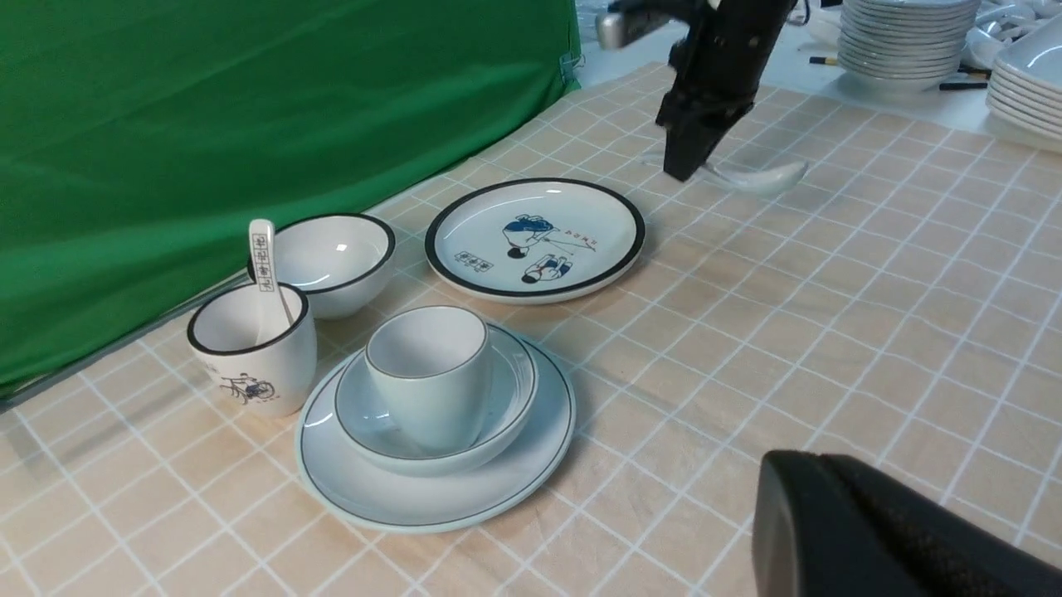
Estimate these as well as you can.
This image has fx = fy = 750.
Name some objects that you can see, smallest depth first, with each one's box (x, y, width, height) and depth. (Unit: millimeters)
- white plate with black rim: [295, 344, 281, 190], 443 mm
- white cup with black rim: [365, 305, 128, 151], 450 mm
- white bowl with black rim: [334, 324, 206, 154], 463 mm
- white cup with black rim: [187, 283, 130, 135], 478 mm
- white spoon: [249, 219, 45, 125], 516 mm
- white bowl with black rim: [274, 214, 122, 106], 617 mm
- white plate with black rim: [425, 178, 220, 127], 663 mm
- stack of white plates: [986, 15, 76, 126], 730 mm
- stack of white plates: [838, 0, 143, 93], 815 mm
- white spoon: [962, 27, 44, 42], 898 mm
- white spoon: [805, 10, 36, 38], 1020 mm

